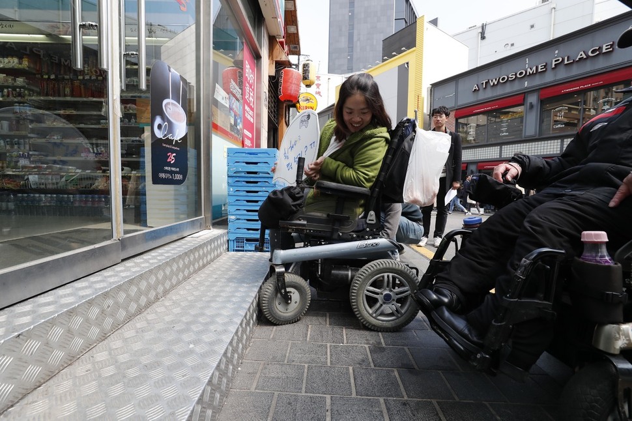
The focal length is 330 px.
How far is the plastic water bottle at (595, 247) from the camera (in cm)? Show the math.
Opposite edges: (597, 231), (597, 264)
True size ≈ 12.0 cm
Size in pixels = 264 - 231 = 33 px
Distance from the camera = focal length · true size / size in pixels = 330 · 12.0 / 33 = 120.0 cm
